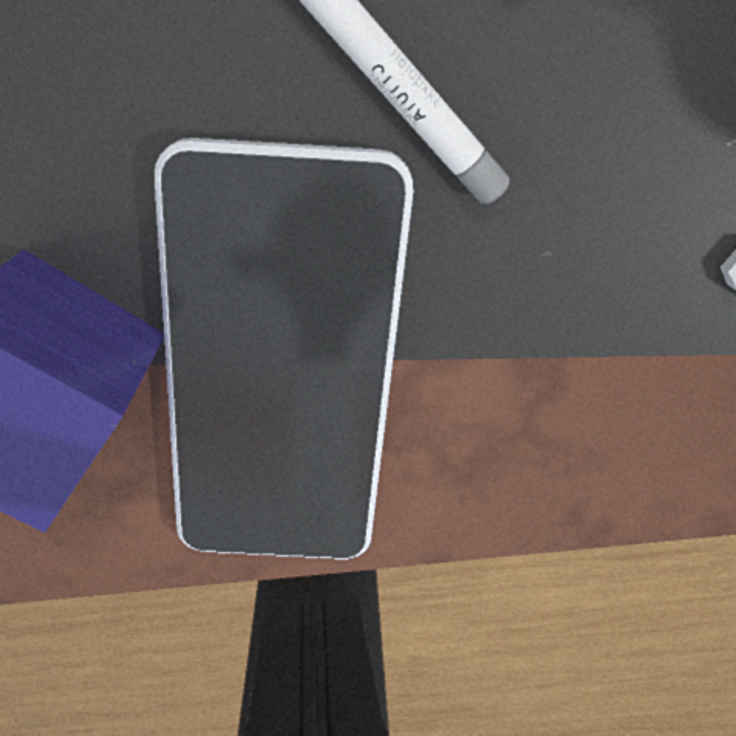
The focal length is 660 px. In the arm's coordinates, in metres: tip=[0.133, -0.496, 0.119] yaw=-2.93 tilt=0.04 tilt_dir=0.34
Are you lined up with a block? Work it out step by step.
Block: at (20, 388)
Where the gripper would land: (319, 441)
Error right in the picture ≈ -0.071 m
Error up in the picture ≈ 0.043 m
Picture right, in the arm's axes = (cos(yaw), sin(yaw)) = (cos(-2.93), sin(-2.93)) = (-0.978, -0.210)
Picture up, in the arm's axes = (-sin(yaw), cos(yaw)) = (0.210, -0.978)
Move = error right · picture right + error up · picture up = -0.071 · (-0.978, -0.210) + 0.043 · (0.210, -0.978) = (0.078, -0.027) m
New position = tip + move = (0.133, -0.496) + (0.078, -0.027) = (0.211, -0.523) m
Length of the move = √(0.078² + (-0.027)²) = 0.083 m
Lined up (within 0.02 m)? 0.083 ≥ 0.02, so no
